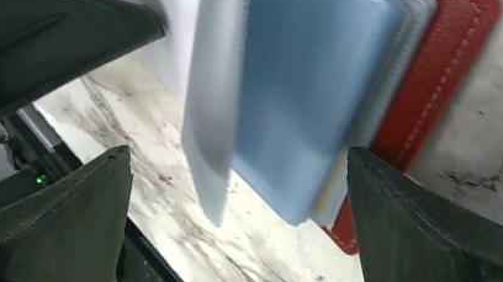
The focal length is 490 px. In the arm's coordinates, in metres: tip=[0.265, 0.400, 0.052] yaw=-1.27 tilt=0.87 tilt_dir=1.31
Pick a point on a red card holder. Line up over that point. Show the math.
Red card holder: pixel (467, 5)
Where the gripper would land: (278, 136)
Error right in the picture ≈ 0.049 m
Error up in the picture ≈ 0.050 m
Picture right, in the arm's axes = (cos(yaw), sin(yaw)) = (cos(-1.27), sin(-1.27)) = (0.296, -0.955)
Picture up, in the arm's axes = (-sin(yaw), cos(yaw)) = (0.955, 0.296)
Move = error right × picture right + error up × picture up = 0.049 × (0.296, -0.955) + 0.050 × (0.955, 0.296) = (0.062, -0.032) m
Goal = tip + move = (0.265, 0.400) + (0.062, -0.032) = (0.327, 0.368) m
Distance to move = √(0.062² + (-0.032)²) = 0.070 m
Lined up already (within 0.02 m)? 0.070 ≥ 0.02, so no
